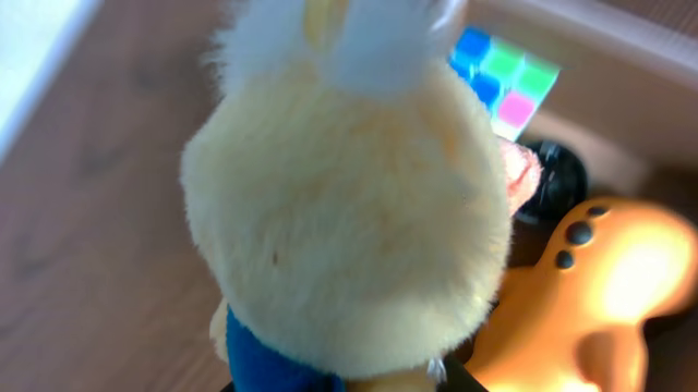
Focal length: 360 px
the spot at pixel (x=152, y=166) ↔ the spot at pixel (x=38, y=81) distance (inches) = 6.0
the spot at pixel (x=350, y=242) distance from lens (inches) = 2.4
the spot at pixel (x=75, y=303) camera range (inches) = 12.0
3D distance between the spot at pixel (x=546, y=173) and the spot at pixel (x=350, y=242) (inches) = 7.4
the spot at pixel (x=152, y=166) z distance from camera (inches) = 11.9
farther one between the spot at pixel (x=38, y=81) and the spot at pixel (x=634, y=167) = spot at pixel (x=38, y=81)
estimated depth of the spot at pixel (x=546, y=173) (inches) = 8.2
